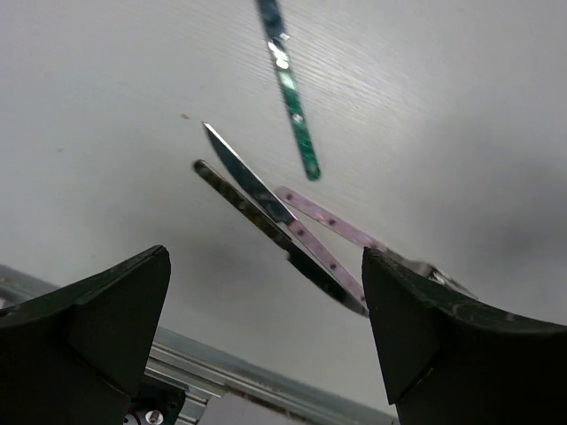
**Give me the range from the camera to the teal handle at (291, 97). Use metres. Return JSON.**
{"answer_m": 0.303}

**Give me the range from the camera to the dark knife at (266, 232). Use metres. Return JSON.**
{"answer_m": 0.328}

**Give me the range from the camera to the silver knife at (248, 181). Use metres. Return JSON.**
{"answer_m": 0.320}

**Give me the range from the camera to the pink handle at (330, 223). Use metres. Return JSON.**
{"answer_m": 0.330}

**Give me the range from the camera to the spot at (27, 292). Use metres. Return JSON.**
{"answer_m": 0.356}

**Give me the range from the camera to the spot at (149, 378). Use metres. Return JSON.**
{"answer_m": 0.372}

